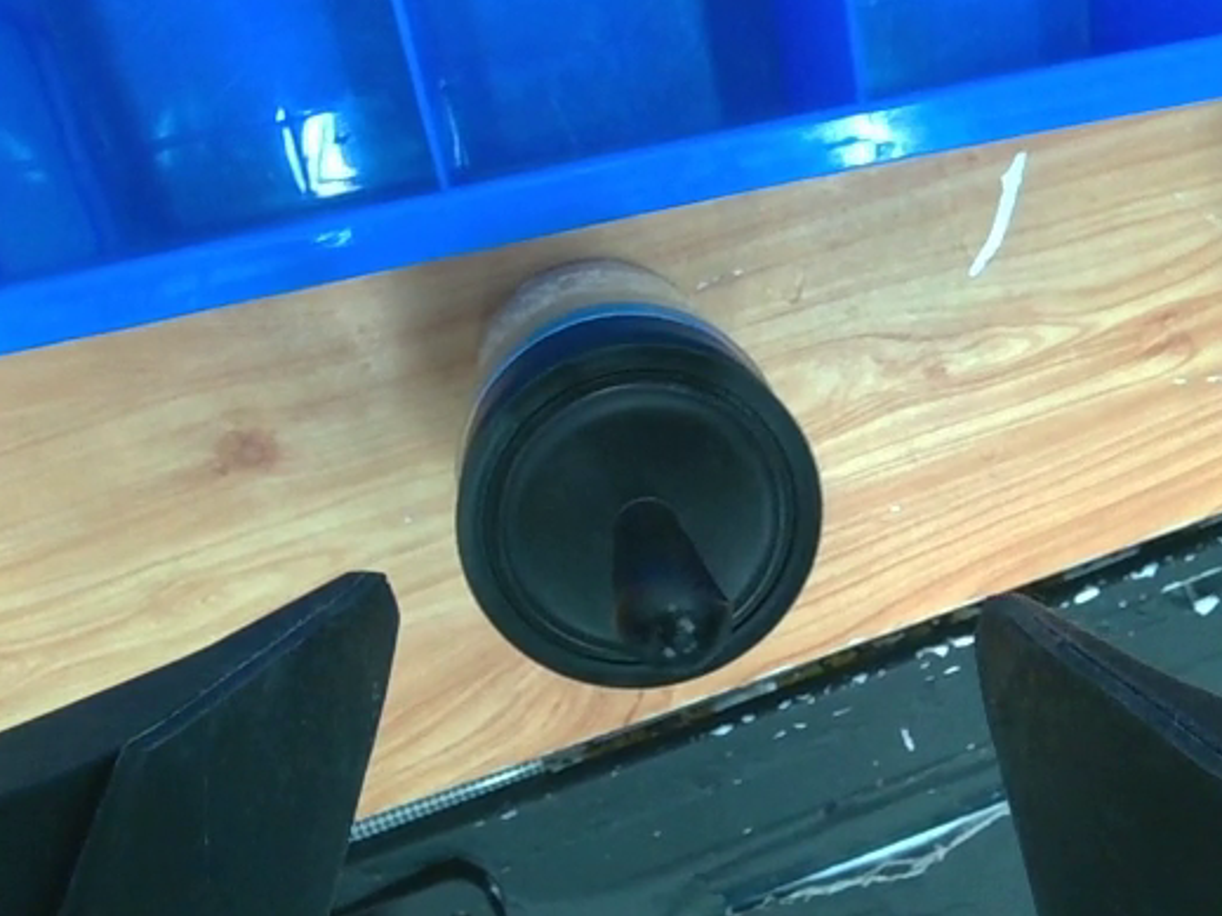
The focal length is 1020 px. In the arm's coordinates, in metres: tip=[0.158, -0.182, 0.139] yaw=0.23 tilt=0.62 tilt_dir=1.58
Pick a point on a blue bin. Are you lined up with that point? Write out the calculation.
Blue bin: at (163, 109)
Spot straight below the gripper: (679, 605)
Offset right in the image ~ -0.103 m
Offset up in the image ~ 0.076 m
Image right, in the arm's axes = (cos(yaw), sin(yaw)) = (cos(0.23), sin(0.23)) = (0.974, 0.228)
Image up, in the arm's axes = (-sin(yaw), cos(yaw)) = (-0.228, 0.974)
Move = offset right * image right + offset up * image up = -0.103 * (0.974, 0.228) + 0.076 * (-0.228, 0.974) = (-0.118, 0.051) m
Goal = tip + move = (0.158, -0.182) + (-0.118, 0.051) = (0.040, -0.131) m
Length of the move = sqrt((-0.118)**2 + 0.051**2) = 0.129 m
Lined up (within 0.02 m)? 0.129 >= 0.02, so no
